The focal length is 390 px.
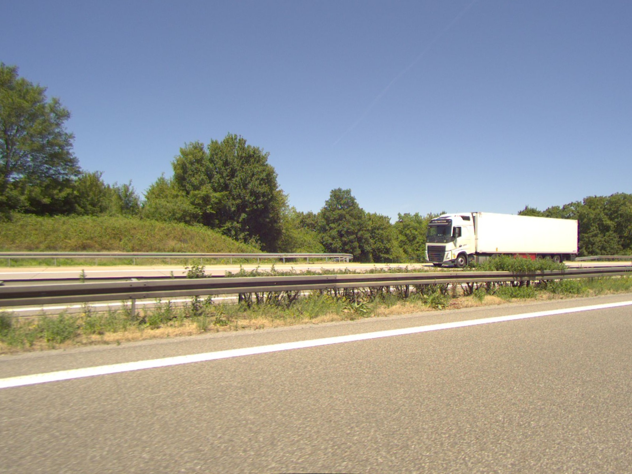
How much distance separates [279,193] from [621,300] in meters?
40.0

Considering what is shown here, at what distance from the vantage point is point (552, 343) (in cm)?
576

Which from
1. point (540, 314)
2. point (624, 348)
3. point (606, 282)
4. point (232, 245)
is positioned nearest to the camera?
point (624, 348)

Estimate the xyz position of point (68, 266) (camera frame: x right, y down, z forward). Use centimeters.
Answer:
(-1219, 140, 1922)

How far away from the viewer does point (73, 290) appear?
6246 mm

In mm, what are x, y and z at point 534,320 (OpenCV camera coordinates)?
(4249, 1556, 7530)

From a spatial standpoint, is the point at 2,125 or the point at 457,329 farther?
the point at 2,125

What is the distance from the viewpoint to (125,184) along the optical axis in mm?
32751

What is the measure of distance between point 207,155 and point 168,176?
1377cm

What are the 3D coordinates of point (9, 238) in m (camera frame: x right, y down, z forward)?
(-19.01, 0.08, 24.22)

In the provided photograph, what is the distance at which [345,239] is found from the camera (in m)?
67.2

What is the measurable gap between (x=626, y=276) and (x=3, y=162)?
35.7m

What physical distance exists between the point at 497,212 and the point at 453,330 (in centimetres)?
2619

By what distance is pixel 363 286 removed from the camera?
969 cm

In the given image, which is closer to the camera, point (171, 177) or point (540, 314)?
point (540, 314)

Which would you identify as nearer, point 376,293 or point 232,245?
point 376,293

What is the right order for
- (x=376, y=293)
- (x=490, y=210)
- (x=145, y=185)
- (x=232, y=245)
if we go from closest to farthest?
1. (x=376, y=293)
2. (x=490, y=210)
3. (x=232, y=245)
4. (x=145, y=185)

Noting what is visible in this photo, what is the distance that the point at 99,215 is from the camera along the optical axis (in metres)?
29.3

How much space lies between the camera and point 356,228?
68453 mm

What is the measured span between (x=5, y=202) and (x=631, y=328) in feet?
116

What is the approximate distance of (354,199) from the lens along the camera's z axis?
228ft

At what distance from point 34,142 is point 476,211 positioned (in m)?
31.5

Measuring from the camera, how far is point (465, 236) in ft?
92.1
